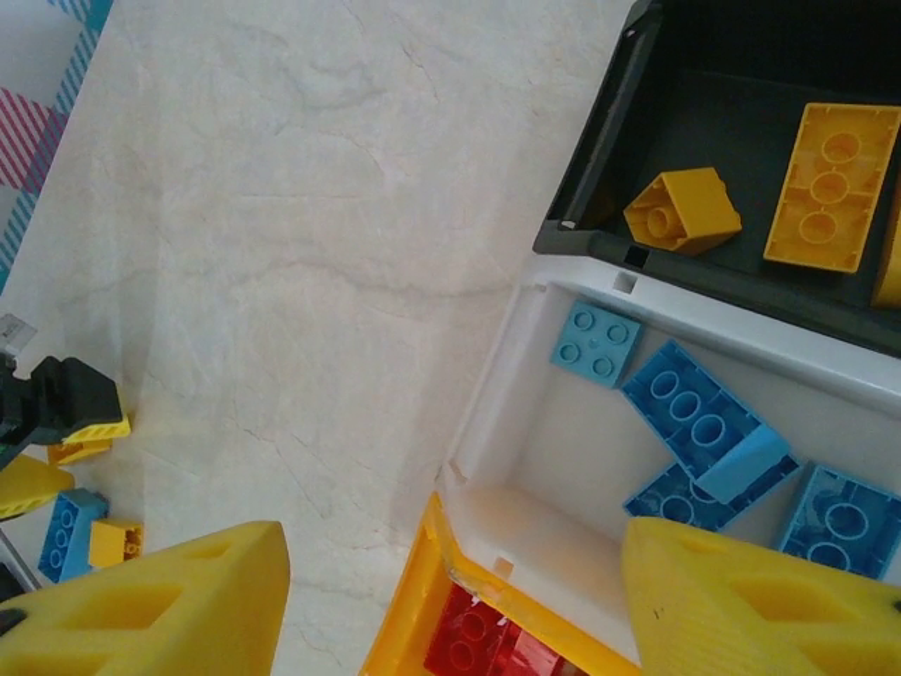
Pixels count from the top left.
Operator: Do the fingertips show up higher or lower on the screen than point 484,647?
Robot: higher
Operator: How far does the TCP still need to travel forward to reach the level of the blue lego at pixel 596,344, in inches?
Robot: 6.1in
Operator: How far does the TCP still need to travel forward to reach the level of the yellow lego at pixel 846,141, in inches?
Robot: 6.2in
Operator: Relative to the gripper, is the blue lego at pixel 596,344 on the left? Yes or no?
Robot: no
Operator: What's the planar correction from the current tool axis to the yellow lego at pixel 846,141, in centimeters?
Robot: 15.5cm right, then 4.8cm up
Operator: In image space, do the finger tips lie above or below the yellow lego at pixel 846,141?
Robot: below
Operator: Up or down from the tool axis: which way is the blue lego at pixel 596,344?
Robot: down
